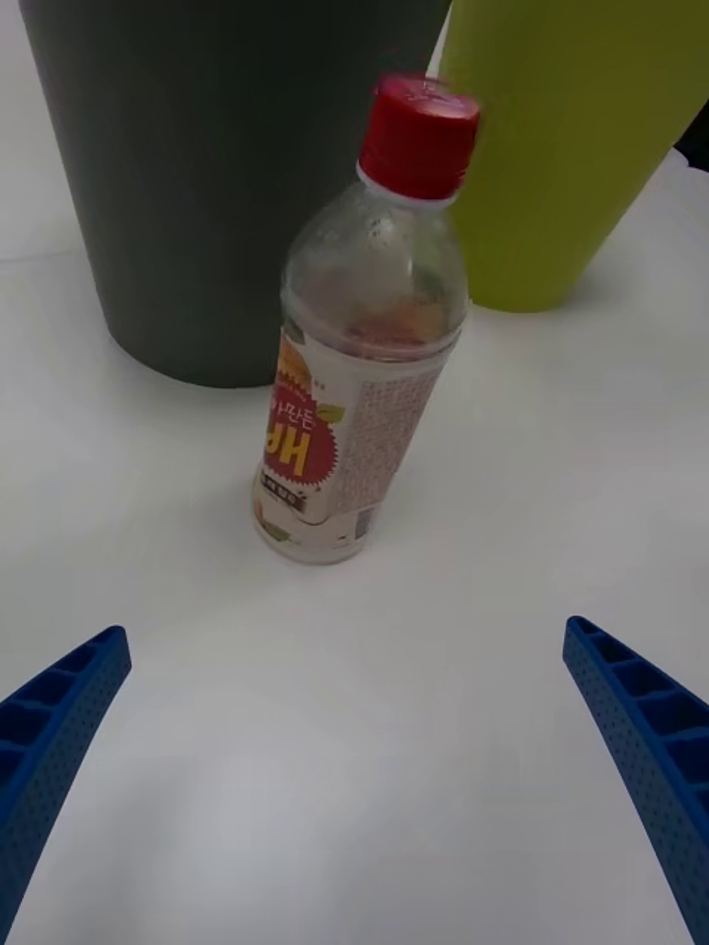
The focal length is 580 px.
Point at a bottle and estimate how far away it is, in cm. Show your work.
Location: (370, 306)
Edge pixels: (284, 308), (459, 333)
Apparent size = √((459 - 284)² + (333 - 308)²) = 177 px
Physical size ≈ 6.0 cm
Distance = focal length × physical size / apparent size = 580 × 6.0 / 177 = 19.7 cm
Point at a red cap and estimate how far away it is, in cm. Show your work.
Location: (412, 136)
Edge pixels: (405, 196), (434, 80)
Apparent size = √((434 - 405)² + (196 - 80)²) = 120 px
Physical size ≈ 3.4 cm
Distance = focal length × physical size / apparent size = 580 × 3.4 / 120 = 16.4 cm
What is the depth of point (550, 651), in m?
0.298
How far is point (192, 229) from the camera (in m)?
0.273
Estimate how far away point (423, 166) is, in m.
0.161
